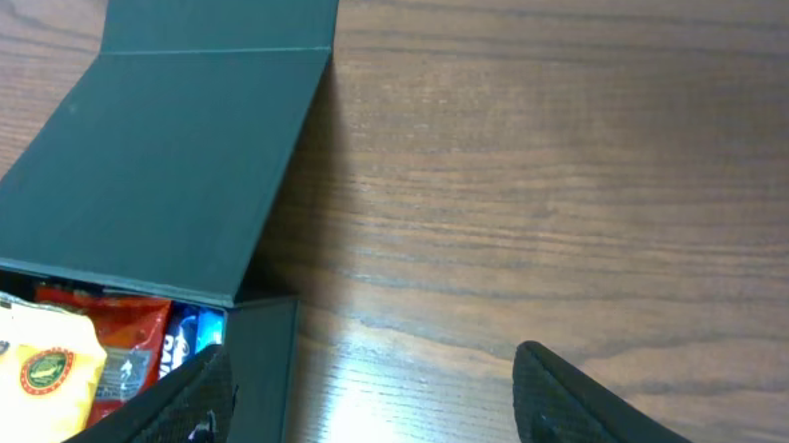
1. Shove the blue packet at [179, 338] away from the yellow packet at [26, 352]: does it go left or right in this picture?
right
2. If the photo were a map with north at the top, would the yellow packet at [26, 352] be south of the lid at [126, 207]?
yes
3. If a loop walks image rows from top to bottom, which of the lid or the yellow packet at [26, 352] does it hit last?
the yellow packet
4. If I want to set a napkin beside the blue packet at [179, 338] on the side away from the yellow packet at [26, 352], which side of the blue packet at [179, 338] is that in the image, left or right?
right
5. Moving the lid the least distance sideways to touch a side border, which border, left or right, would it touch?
left
